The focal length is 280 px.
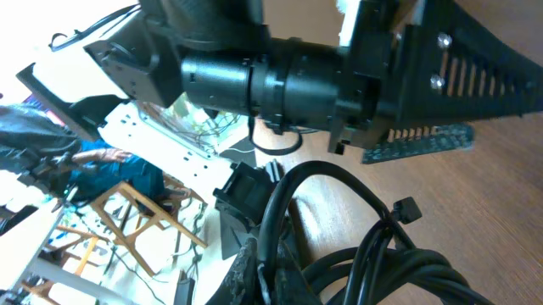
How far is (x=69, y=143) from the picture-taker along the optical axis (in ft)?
4.53

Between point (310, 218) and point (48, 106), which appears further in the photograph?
point (310, 218)

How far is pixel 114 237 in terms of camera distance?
219.7cm

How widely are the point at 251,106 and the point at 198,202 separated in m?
2.26

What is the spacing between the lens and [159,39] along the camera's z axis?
18.2cm

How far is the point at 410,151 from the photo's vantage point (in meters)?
0.21

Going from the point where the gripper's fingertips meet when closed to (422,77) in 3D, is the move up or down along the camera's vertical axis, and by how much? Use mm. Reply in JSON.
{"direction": "up", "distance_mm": 67}

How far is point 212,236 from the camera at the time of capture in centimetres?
190.7

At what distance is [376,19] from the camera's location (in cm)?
13.7

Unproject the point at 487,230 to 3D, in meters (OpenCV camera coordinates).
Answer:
(0.267, 0.097, 0.334)

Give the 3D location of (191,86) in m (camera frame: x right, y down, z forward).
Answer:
(-0.051, -0.043, 0.181)

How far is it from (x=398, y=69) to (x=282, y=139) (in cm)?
59.5

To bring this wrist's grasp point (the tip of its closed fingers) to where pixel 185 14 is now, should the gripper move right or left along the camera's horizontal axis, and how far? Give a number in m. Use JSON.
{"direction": "left", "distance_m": 0.042}

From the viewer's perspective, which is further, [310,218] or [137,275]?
[137,275]

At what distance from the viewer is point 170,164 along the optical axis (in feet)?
1.27

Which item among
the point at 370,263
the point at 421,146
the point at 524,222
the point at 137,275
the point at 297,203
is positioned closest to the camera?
the point at 370,263

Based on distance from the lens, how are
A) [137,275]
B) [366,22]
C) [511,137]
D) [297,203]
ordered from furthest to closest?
[137,275] > [297,203] > [511,137] > [366,22]

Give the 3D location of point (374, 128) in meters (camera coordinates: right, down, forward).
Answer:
(0.053, -0.012, 0.138)

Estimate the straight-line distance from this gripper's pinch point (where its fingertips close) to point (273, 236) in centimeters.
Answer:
1.4

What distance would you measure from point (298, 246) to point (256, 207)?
127mm

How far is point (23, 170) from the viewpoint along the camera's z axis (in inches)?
48.74

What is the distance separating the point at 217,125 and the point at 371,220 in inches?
98.59

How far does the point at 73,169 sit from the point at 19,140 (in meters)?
0.25

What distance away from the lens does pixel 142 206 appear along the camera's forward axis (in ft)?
6.90

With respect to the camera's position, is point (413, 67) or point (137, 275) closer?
point (413, 67)

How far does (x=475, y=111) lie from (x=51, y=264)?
1.67m

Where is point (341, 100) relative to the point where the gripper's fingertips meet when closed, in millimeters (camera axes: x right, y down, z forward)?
(36, -61, 42)
